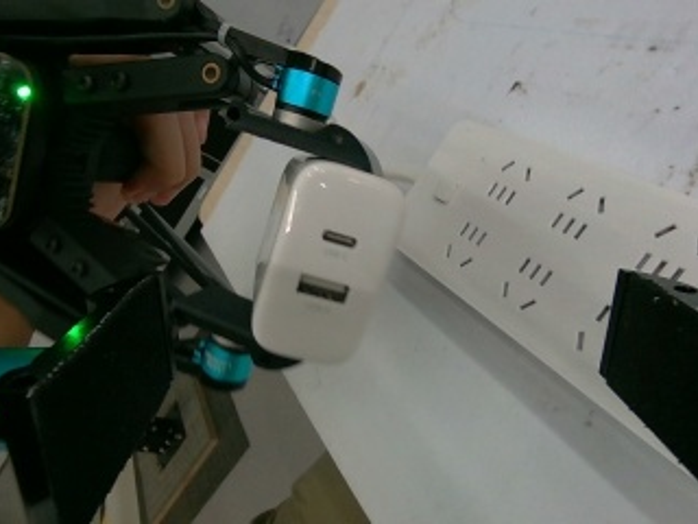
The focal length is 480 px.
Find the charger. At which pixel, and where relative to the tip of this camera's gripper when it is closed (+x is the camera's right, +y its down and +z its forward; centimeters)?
[326,263], offset (-1.1, -0.6, -0.1)

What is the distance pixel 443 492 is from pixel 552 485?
56 mm

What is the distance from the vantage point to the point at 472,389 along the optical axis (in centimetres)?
25.1

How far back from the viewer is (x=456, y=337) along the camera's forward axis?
26.8 centimetres

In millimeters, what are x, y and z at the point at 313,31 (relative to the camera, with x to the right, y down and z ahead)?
(-42, -265, 543)

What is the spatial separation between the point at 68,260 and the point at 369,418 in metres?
0.205

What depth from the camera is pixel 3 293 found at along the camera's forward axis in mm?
138

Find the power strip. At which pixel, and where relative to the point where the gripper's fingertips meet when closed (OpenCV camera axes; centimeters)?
(550, 245), offset (8.6, -1.4, 10.6)

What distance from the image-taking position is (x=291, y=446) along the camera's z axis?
1368 mm

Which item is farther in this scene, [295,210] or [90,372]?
[295,210]

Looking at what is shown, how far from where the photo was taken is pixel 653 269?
186mm

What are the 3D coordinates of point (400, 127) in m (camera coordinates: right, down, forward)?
(0.040, -0.104, 0.369)

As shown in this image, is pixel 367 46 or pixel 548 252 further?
pixel 367 46

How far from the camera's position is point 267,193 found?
0.479 m

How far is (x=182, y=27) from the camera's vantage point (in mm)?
125

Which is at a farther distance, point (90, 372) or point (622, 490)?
point (622, 490)

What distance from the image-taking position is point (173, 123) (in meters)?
0.182

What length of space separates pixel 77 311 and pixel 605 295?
0.636 feet

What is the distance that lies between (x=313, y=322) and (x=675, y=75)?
233mm
